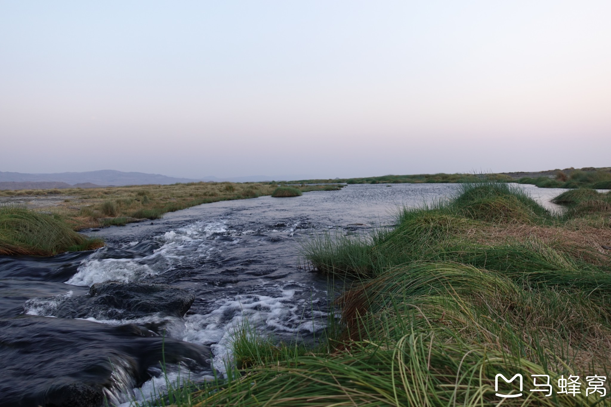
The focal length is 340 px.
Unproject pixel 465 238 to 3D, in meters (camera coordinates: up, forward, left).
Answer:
(-0.54, 5.38, -2.50)

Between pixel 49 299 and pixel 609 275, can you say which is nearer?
pixel 609 275

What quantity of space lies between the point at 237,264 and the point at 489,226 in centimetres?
522

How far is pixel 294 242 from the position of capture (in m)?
9.56

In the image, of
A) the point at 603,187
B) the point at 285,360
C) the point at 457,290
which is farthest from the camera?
the point at 603,187

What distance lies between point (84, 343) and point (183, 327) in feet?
3.50

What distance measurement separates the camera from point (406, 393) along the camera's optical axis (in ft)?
3.98

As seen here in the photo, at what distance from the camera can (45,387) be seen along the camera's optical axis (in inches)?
110

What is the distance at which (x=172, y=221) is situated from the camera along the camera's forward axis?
48.2 feet

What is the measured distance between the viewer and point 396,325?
204 centimetres

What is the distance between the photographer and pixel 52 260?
8.10 meters

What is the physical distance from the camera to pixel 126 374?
310 cm

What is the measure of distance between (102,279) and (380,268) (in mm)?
5423

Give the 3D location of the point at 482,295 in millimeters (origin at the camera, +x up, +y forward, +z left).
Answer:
(-791, 2945, -1516)

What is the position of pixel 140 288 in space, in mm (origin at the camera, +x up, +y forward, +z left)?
(-1335, 5410, 2584)

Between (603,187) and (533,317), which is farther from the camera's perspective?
(603,187)

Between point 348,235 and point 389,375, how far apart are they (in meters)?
7.17

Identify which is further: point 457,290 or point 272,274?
point 272,274

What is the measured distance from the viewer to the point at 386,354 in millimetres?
1465

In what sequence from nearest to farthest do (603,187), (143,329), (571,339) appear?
(571,339), (143,329), (603,187)

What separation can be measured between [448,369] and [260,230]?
10728 millimetres

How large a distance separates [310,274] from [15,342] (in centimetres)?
422

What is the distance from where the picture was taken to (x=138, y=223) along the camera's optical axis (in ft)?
47.3
